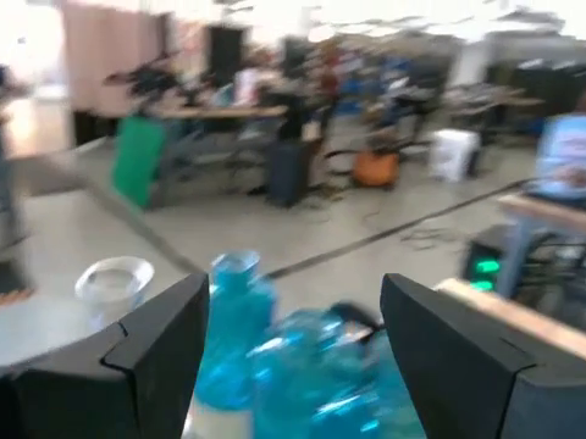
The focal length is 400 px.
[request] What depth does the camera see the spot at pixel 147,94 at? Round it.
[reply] roughly 3.4 m
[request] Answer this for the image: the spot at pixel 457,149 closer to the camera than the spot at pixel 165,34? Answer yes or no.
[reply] no
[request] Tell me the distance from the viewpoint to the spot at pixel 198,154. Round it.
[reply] roughly 3.4 m
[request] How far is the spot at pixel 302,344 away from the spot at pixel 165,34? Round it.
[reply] roughly 4.3 m
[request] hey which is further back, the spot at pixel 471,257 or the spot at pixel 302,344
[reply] the spot at pixel 471,257
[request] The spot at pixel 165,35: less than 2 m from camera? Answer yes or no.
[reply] no
